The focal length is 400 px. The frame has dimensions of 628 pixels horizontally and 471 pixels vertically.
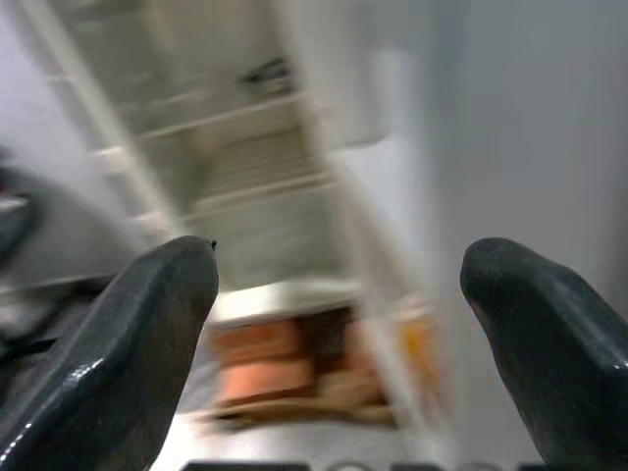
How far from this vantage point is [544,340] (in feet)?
0.236

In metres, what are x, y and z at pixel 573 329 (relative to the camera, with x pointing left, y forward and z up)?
(-0.042, 0.065, -0.015)

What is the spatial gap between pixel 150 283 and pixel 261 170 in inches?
32.19

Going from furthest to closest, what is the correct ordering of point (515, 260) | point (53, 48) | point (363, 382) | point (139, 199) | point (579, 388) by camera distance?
1. point (363, 382)
2. point (139, 199)
3. point (53, 48)
4. point (515, 260)
5. point (579, 388)

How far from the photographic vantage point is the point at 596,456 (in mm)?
61

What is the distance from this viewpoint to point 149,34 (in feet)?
2.661

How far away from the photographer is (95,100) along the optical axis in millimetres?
606

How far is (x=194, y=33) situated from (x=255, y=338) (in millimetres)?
692

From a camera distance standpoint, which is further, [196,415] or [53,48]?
[196,415]

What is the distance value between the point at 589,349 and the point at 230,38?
0.941 metres

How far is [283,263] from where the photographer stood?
0.914m

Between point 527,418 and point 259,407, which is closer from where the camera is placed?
point 527,418

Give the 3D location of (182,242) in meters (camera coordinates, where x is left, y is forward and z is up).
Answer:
(0.029, 0.088, -0.002)

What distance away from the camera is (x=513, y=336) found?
0.269ft

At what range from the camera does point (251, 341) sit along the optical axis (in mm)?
954

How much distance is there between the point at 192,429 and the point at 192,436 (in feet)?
0.062

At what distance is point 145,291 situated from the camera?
2.65 inches

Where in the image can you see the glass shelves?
[245,109]
